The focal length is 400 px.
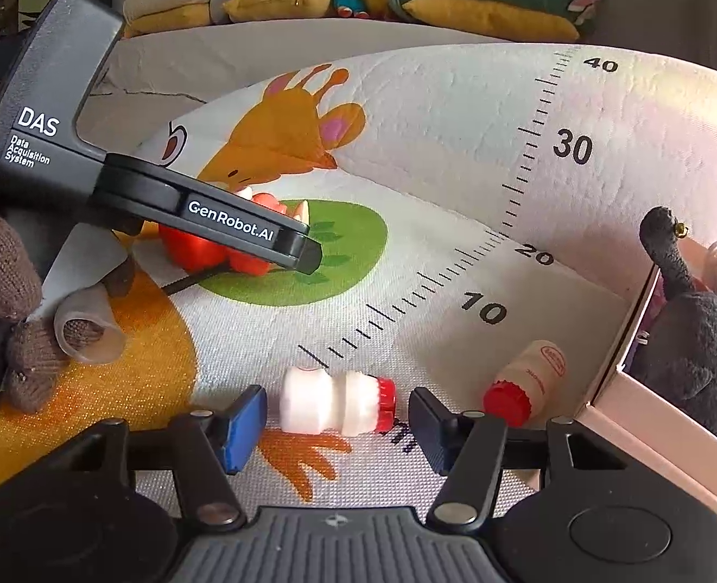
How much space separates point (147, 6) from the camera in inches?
48.64

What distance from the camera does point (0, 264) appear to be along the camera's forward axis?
0.323 feet

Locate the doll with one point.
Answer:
(200,247)

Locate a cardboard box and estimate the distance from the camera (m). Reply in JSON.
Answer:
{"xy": [656, 420], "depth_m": 0.094}

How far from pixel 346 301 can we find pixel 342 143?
0.787 feet

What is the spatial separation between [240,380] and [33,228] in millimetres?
114

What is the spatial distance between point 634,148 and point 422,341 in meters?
0.228

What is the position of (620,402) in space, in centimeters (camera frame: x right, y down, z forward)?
(8.1, 3.3, 10.2)

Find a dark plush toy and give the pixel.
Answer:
(694, 328)

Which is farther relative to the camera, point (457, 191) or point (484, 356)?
point (457, 191)

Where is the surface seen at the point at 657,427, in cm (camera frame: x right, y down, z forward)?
(9.2, 4.0, 9.4)

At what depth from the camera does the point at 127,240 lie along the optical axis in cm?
26.6

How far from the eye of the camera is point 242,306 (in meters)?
0.219

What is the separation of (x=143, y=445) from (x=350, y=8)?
1.239 meters

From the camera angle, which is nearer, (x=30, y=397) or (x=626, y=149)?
(x=30, y=397)

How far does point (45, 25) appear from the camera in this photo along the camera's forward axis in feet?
0.258

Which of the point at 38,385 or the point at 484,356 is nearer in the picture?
the point at 38,385

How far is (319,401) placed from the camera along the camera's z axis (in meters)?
0.130

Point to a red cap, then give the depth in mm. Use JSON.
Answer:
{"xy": [387, 405], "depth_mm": 146}

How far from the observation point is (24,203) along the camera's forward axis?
0.358 feet

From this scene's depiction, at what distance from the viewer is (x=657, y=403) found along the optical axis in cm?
9.3
